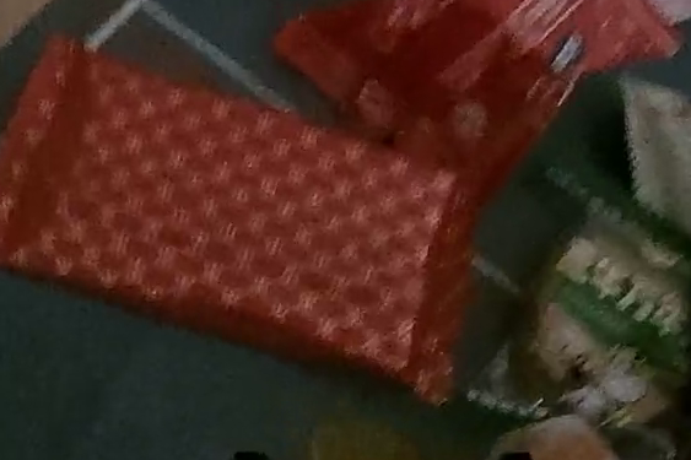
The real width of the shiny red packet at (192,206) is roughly 5.5 cm.
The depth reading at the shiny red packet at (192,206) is 16.9 cm.
